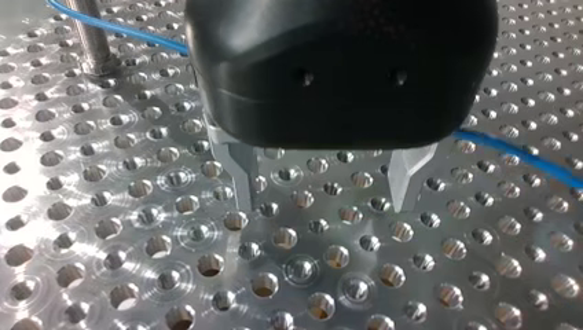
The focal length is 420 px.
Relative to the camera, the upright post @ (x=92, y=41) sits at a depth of 0.195 m.
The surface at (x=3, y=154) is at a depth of 0.170 m.
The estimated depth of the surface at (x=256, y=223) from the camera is 0.158 m.
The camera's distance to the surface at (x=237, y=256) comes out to 0.148 m.
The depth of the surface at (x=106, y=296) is 0.135 m.
